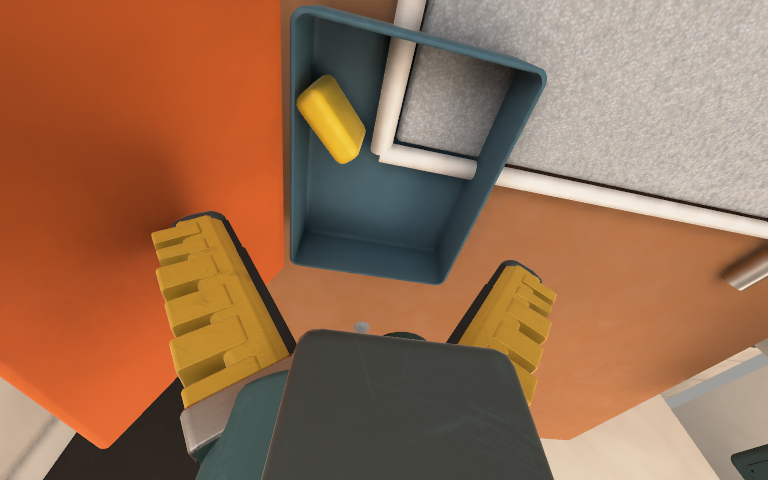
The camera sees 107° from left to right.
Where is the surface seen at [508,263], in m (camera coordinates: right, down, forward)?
(0.054, 0.010, 0.124)

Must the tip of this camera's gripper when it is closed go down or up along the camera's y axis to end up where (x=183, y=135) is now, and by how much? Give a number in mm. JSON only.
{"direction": "up", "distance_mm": 52}

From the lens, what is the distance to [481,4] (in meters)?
0.169

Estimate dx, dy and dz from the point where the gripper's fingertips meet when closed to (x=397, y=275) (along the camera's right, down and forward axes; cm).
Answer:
(2.0, 2.3, 13.4)

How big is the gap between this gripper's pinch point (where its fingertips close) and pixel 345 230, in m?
0.160

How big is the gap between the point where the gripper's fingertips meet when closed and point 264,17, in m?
0.120

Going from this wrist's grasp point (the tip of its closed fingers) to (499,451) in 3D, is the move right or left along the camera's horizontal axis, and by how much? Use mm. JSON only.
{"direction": "right", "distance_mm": 20}

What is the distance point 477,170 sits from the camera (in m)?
0.226

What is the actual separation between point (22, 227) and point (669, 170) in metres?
0.373

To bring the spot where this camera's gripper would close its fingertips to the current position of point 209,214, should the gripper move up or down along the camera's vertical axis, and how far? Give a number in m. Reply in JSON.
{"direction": "up", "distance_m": 0.019}

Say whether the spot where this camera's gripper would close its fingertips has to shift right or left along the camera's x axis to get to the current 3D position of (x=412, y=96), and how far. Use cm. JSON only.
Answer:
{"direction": "right", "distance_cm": 2.7}

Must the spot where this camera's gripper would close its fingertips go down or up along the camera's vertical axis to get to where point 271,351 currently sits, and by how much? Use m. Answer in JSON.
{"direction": "down", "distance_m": 0.019}

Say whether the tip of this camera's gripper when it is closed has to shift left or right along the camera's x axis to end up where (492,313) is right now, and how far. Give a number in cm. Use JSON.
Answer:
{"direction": "right", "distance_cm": 4.5}

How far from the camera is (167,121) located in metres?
0.107

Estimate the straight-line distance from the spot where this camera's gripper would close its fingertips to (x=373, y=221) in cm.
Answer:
15.1

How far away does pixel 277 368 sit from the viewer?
0.226 feet

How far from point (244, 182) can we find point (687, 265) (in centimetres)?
44.9

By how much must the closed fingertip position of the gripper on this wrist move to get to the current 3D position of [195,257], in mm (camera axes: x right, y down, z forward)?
(-52, -4, -39)

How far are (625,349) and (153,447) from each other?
1.739m

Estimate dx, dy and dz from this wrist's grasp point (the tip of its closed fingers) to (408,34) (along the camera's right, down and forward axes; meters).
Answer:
(0.020, -0.114, 0.016)
